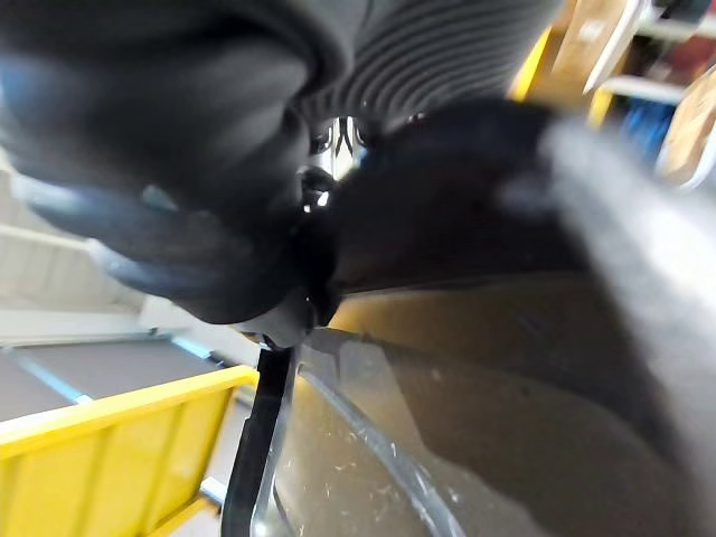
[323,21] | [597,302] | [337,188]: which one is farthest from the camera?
[337,188]

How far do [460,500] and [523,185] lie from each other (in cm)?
9.1

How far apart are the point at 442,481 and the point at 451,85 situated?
0.106m

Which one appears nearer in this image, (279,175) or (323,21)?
(323,21)

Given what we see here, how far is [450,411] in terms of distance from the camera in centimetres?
10.0

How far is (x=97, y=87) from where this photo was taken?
0.046 meters

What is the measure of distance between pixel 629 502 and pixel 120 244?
0.124 metres

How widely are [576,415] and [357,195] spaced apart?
77 mm

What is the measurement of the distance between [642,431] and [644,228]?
0.136 feet

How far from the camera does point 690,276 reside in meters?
0.060

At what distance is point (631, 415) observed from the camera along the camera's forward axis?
0.232ft

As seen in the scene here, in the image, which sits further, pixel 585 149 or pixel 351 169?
pixel 351 169

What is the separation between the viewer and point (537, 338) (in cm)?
8.5

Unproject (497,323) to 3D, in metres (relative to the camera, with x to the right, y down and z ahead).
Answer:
(0.040, 0.012, 0.090)

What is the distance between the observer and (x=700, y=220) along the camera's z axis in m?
0.060

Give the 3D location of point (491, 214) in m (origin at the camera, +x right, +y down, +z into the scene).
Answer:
(0.034, -0.015, 0.079)

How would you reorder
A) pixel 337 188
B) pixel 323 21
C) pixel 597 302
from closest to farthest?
1. pixel 323 21
2. pixel 597 302
3. pixel 337 188

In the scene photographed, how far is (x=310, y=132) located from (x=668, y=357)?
8.3cm

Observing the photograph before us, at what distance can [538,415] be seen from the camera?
0.279 ft

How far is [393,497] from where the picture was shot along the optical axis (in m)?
0.119

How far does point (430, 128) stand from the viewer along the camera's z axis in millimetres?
68

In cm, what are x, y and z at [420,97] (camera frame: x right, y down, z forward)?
(1.3, -3.3, 6.0)

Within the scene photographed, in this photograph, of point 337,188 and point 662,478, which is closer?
point 662,478
